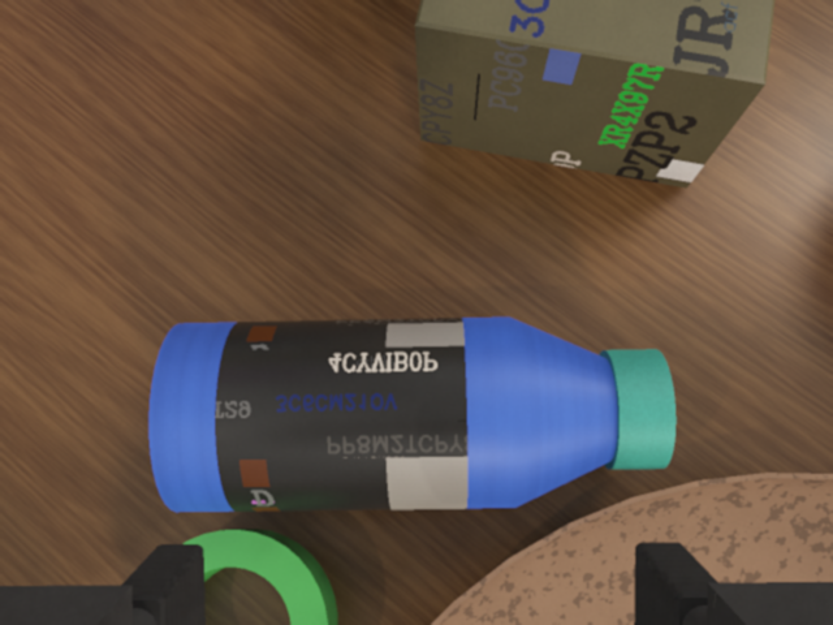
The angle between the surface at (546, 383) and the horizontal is 26°.
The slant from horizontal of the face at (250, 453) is 29°.
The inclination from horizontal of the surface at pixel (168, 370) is 18°.
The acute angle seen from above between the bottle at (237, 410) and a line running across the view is 1°.
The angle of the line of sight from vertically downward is 15°.
